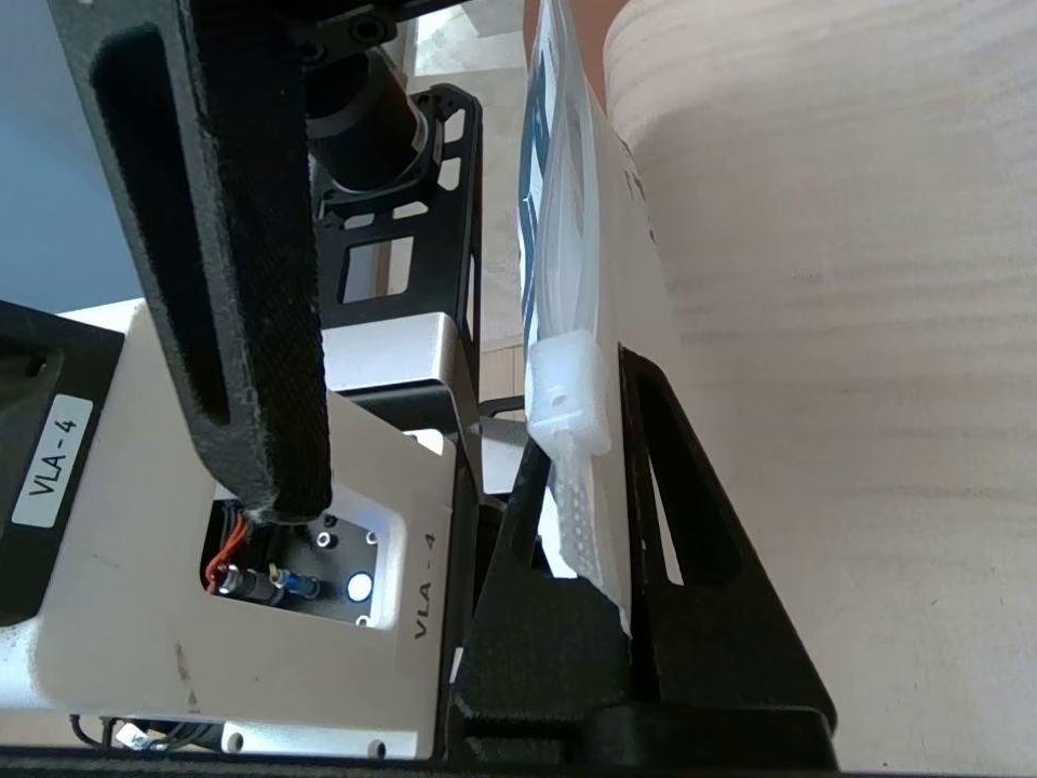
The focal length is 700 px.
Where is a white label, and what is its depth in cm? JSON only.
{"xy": [67, 423], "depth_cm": 21.3}
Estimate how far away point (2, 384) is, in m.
0.217
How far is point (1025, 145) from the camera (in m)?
0.215
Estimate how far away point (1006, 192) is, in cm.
21.1
